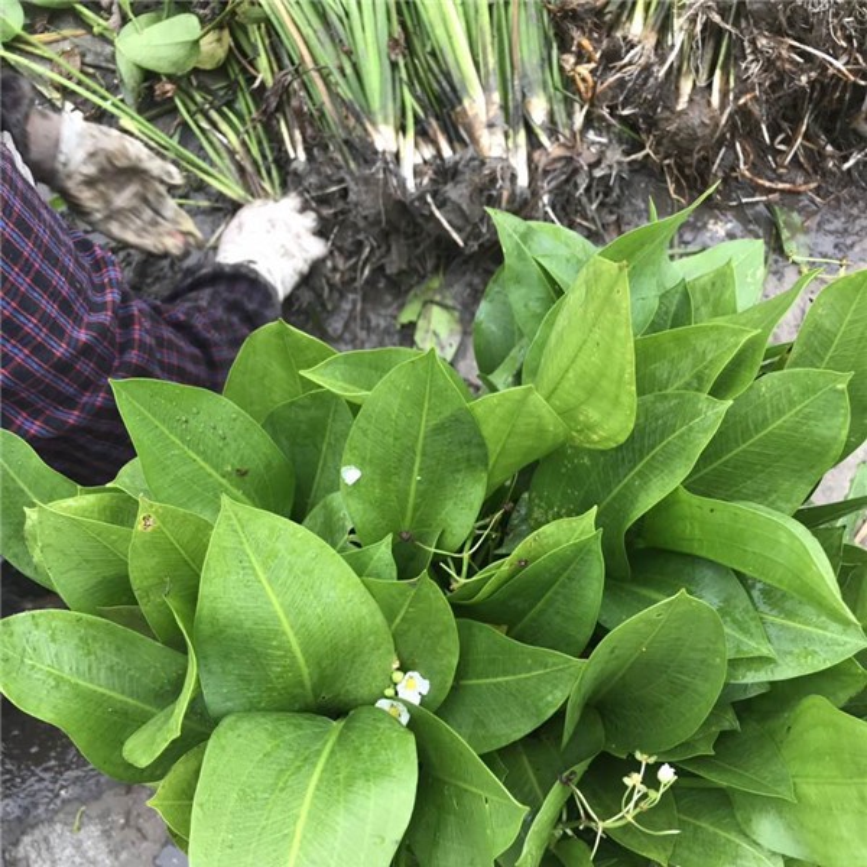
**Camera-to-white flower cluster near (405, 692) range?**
695 mm

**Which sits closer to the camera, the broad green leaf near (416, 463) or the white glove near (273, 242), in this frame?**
the broad green leaf

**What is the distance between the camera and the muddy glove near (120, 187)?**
1348 mm

